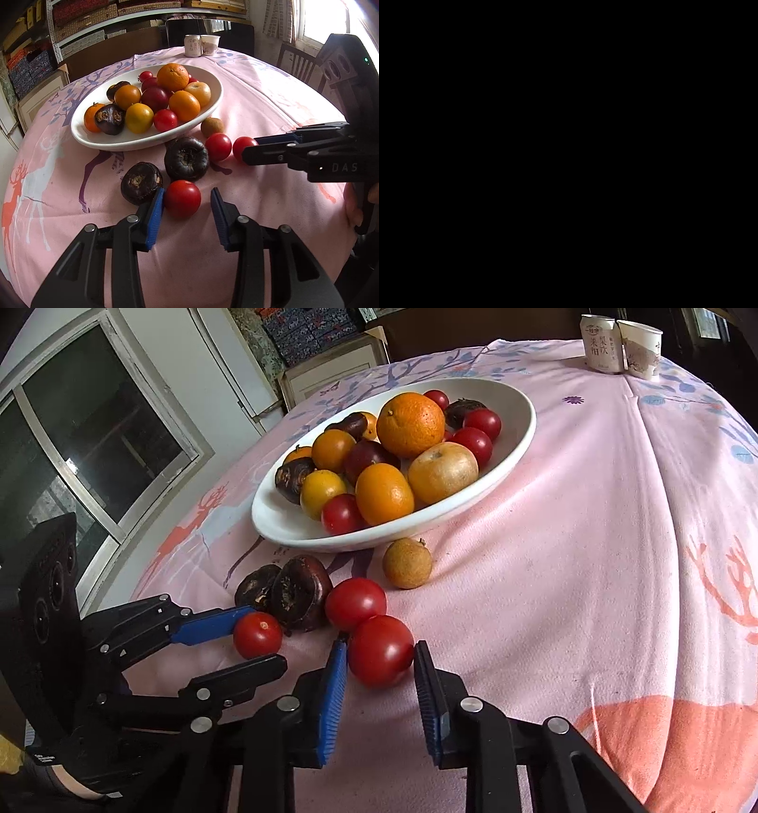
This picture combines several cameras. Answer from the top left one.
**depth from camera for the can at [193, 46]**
Approx. 41.5 cm

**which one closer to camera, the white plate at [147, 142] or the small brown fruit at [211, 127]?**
The white plate

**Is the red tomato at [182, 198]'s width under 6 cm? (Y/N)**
Y

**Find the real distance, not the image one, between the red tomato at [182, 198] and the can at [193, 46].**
Approx. 52.6 cm

